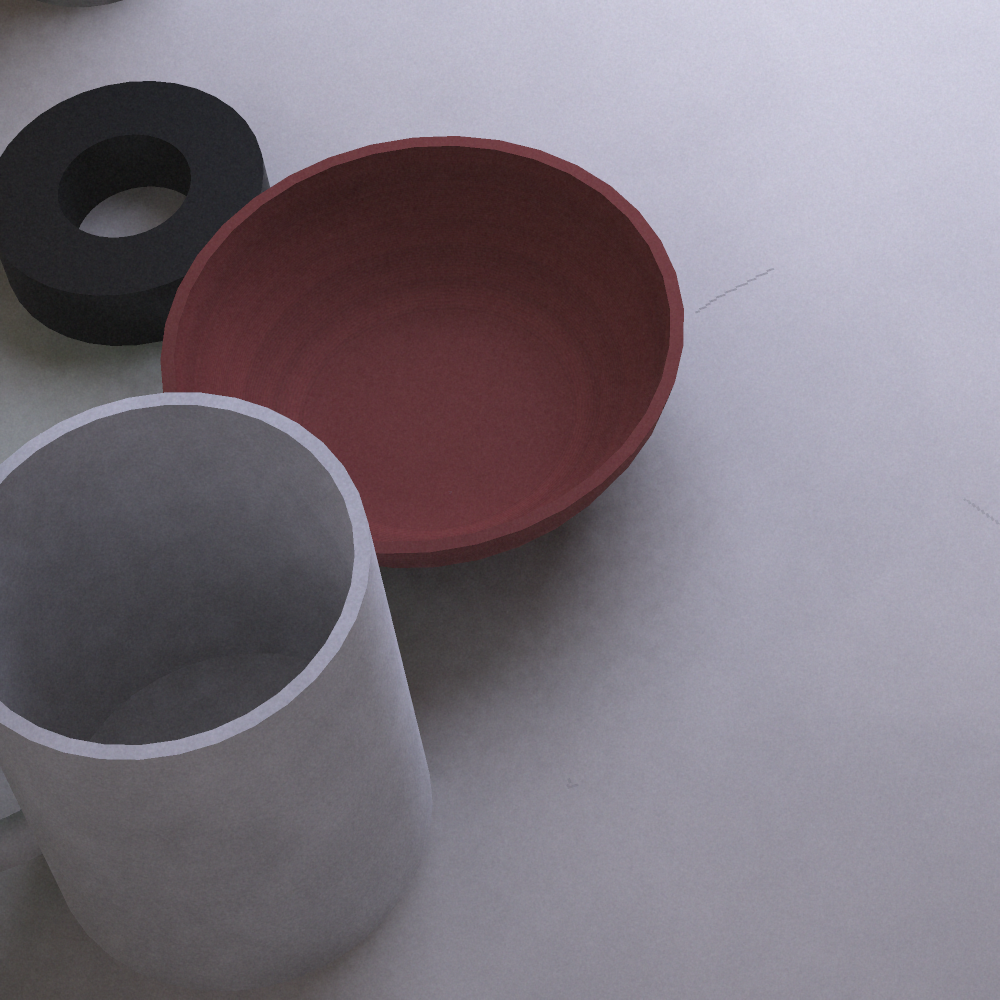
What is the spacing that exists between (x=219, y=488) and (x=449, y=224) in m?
0.124

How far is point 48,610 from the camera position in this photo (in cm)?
58.8

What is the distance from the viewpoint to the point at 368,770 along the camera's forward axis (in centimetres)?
55.9

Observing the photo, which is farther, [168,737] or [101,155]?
[101,155]

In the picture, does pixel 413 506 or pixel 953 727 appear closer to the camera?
pixel 953 727

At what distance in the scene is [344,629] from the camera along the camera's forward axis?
0.527m

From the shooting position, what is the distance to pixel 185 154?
27.50 inches

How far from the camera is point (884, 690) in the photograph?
617mm

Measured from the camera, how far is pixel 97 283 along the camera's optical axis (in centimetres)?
67.8

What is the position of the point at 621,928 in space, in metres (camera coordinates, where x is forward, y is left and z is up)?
(0.592, -0.024, -0.086)

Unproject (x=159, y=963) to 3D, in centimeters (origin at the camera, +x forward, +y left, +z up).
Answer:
(58.7, 6.8, -9.3)

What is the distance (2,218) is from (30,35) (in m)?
0.080

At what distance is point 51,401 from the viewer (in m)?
0.684

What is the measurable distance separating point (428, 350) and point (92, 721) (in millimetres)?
120

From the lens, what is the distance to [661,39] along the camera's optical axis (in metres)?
0.730

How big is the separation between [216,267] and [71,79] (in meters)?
0.107

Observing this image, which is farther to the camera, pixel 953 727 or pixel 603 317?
pixel 603 317
